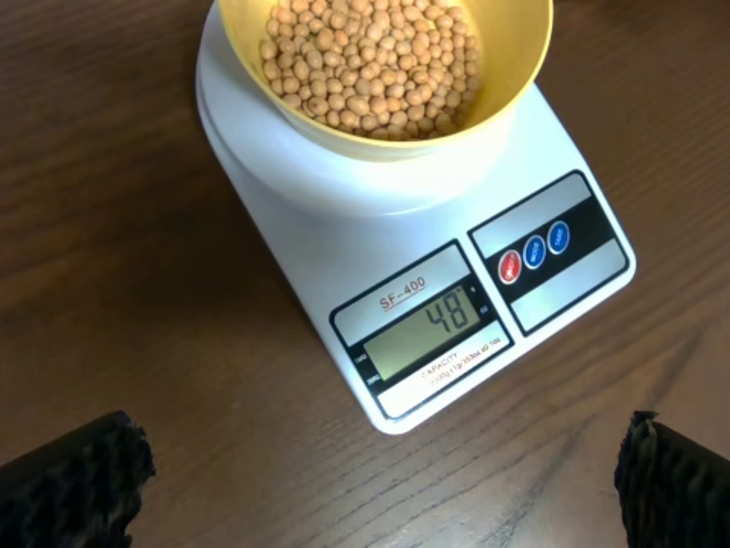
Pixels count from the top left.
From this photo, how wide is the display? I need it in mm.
18

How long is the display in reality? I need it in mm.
50

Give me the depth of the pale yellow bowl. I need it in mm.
186

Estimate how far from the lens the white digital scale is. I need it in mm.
221

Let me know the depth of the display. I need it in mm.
219

